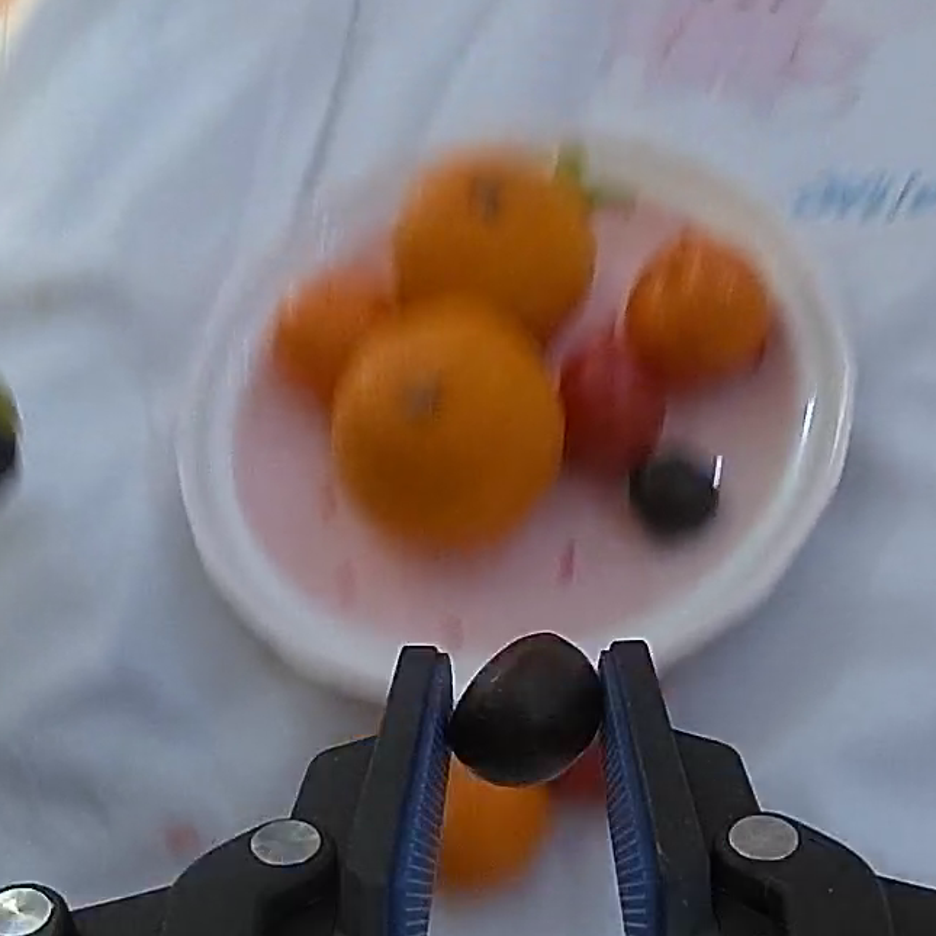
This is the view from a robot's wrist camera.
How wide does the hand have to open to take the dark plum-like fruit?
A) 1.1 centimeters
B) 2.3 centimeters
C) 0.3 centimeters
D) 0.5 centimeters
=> B) 2.3 centimeters
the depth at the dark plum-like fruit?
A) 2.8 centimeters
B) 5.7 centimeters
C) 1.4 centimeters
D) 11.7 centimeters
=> D) 11.7 centimeters
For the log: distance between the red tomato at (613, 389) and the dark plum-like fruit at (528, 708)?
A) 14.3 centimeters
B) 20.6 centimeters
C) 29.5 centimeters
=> A) 14.3 centimeters
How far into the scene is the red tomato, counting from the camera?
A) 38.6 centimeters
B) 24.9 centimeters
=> B) 24.9 centimeters
